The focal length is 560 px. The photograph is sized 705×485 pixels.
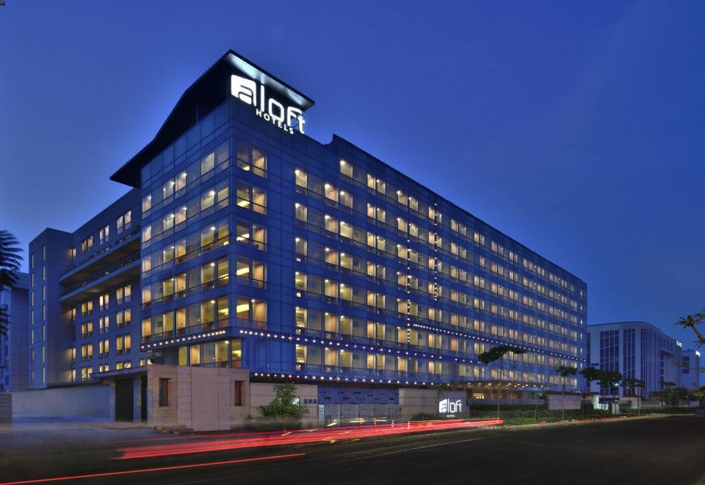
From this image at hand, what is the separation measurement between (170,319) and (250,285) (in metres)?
11.3

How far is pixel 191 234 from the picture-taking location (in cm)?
5397

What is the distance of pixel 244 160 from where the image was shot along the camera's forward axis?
167 ft

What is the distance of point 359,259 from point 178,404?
30005 millimetres

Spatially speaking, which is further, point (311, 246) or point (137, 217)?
point (137, 217)

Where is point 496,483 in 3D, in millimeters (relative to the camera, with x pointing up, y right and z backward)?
(-8383, 5030, -19484)

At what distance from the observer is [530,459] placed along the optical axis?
26484 millimetres

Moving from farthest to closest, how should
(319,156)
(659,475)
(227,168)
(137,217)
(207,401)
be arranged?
(137,217) → (319,156) → (227,168) → (207,401) → (659,475)

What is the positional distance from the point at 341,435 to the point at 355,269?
89.7 ft

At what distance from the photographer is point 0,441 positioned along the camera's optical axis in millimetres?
29953

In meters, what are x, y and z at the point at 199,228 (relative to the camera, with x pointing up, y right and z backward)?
(1.35, -14.44, -52.72)

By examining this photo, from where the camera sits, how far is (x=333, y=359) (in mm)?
57406

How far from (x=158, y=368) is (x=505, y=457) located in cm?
2286

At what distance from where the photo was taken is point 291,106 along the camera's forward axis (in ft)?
191

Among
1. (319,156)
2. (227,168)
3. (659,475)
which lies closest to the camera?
(659,475)

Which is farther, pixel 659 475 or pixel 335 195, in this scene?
pixel 335 195

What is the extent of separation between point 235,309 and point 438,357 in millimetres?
35376

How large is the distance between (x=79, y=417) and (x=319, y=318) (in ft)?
86.2

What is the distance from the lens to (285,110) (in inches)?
2260

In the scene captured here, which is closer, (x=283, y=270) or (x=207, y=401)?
(x=207, y=401)

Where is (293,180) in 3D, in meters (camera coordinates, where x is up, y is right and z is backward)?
(6.15, -5.86, -55.38)

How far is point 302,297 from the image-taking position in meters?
55.0

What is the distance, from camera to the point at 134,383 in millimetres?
43031
